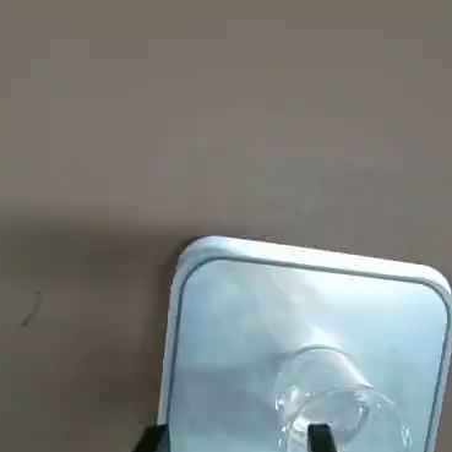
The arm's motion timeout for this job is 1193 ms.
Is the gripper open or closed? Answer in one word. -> Open
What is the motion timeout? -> The motion timeout is 1193 ms.
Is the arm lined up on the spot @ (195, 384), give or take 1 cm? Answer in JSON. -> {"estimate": false}
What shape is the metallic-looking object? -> It looks like a rectangle with rounded corners.
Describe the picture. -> A clear, rounded container sits on a silvery tray-like object on a plain brown surface, with dark gripper tips at the bottom edge.
